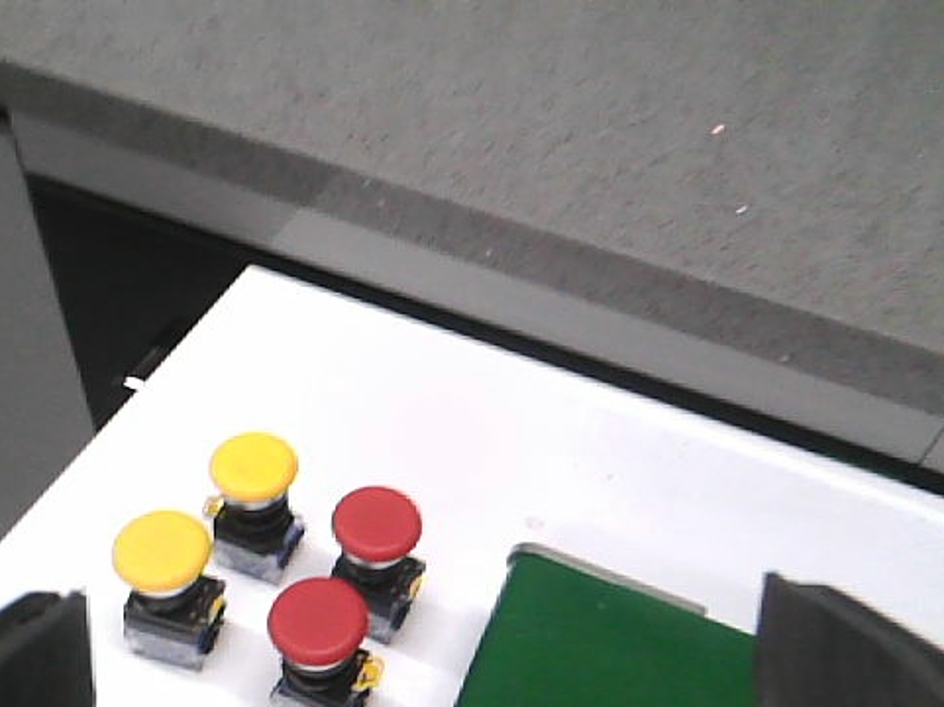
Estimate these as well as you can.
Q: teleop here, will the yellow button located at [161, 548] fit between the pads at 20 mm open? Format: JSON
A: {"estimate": false}
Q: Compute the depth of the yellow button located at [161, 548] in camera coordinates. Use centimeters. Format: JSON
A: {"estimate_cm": 37.8}
